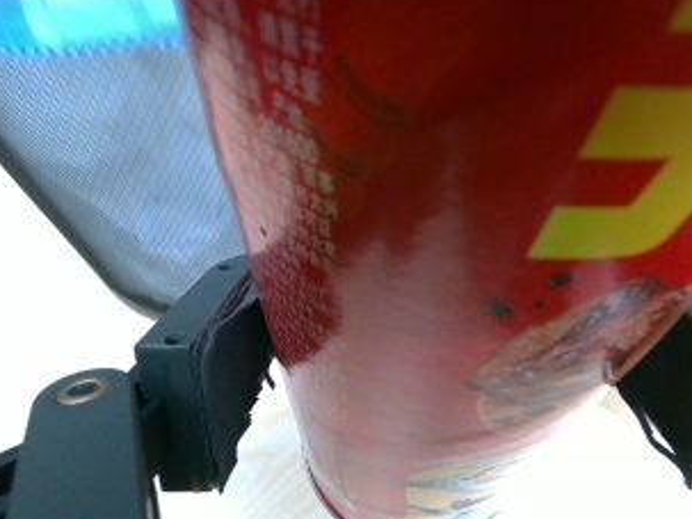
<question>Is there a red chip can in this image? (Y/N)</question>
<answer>Y</answer>
